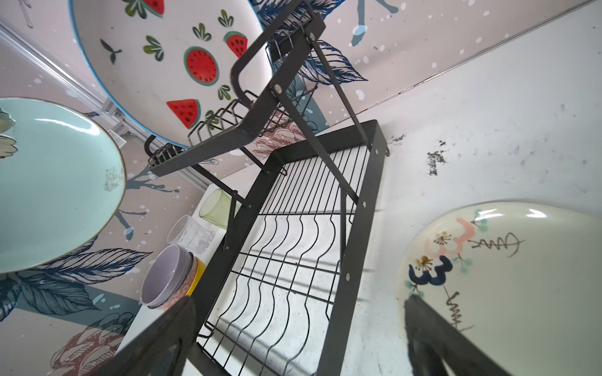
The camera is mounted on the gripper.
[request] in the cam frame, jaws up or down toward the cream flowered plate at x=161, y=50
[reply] Up
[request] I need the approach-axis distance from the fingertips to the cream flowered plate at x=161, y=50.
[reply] 19.4 centimeters
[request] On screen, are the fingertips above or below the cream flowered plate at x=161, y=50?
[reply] Below
